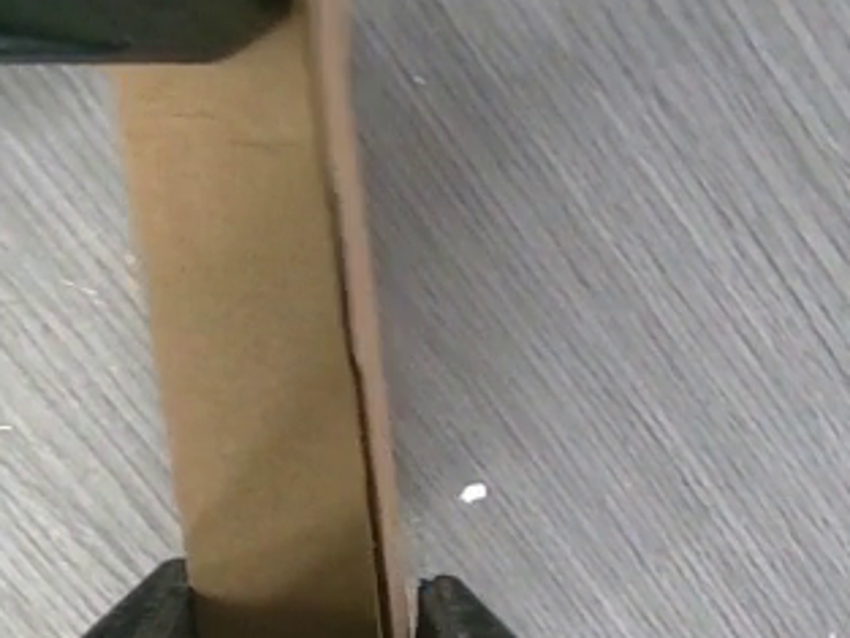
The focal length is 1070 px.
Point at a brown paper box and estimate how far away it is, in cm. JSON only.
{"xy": [243, 158], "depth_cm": 10.9}
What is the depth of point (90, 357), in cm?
20.1
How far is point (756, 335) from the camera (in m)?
0.201
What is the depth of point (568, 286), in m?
0.198
